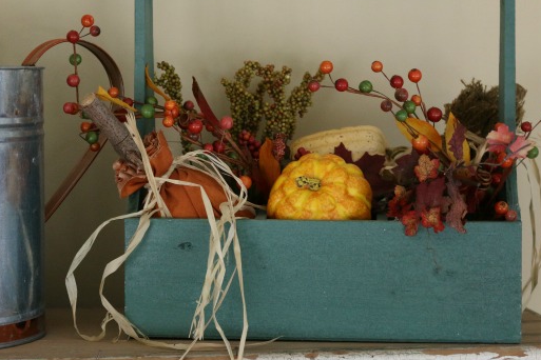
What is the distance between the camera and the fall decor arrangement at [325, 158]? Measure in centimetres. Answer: Approximately 120.8 centimetres.
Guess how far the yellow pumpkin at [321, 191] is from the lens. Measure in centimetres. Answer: Approximately 119.4 centimetres.
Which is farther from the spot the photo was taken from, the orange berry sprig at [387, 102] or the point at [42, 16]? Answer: The point at [42, 16].
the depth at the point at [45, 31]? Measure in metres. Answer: Approximately 1.468 metres.
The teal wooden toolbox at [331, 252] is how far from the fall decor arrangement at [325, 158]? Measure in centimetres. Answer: Approximately 8.7 centimetres.
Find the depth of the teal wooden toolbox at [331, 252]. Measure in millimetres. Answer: Approximately 1178 millimetres.
